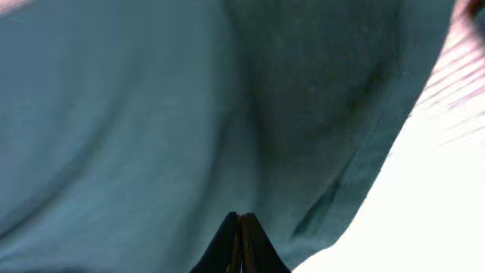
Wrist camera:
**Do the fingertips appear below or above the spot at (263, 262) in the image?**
above

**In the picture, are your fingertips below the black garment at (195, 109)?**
yes

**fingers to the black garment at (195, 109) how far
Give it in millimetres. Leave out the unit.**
75

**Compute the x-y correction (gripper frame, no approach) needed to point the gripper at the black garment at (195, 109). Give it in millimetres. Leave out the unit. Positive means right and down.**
[-26, -25]

